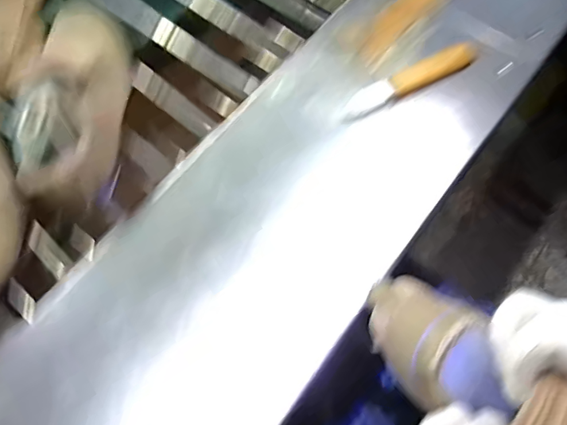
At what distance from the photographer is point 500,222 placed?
1.12 m

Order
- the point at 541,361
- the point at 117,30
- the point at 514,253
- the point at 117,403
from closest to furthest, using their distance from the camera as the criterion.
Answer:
1. the point at 541,361
2. the point at 117,403
3. the point at 117,30
4. the point at 514,253

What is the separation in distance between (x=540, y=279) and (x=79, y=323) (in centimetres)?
102.9

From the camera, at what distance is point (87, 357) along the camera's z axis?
1.500ft

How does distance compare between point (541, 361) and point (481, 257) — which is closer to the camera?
point (541, 361)

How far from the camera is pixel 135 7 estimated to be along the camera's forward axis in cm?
63.0

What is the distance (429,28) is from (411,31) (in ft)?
0.07

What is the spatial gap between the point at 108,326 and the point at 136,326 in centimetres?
2.4

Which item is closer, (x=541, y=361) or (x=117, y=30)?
(x=541, y=361)

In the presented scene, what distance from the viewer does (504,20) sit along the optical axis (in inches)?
21.05

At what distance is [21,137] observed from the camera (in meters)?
0.44

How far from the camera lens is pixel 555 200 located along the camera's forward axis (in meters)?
1.14

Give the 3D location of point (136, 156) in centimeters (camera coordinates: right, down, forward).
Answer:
(-16.8, -6.7, 54.9)

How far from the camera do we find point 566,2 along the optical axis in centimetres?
48.7

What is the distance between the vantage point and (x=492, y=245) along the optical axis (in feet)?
3.67

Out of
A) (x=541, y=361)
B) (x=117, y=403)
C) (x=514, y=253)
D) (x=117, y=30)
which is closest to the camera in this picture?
(x=541, y=361)

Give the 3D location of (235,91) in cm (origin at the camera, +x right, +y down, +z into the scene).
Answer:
(-5.8, -15.3, 57.4)

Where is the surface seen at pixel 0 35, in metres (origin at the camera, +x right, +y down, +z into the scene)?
(-0.358, -0.229, 0.609)

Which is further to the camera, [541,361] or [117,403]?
[117,403]

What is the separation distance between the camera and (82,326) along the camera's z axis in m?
0.46

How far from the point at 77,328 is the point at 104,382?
0.184ft

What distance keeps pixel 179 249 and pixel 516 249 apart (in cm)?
92.7

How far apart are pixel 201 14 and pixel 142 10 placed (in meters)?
0.08
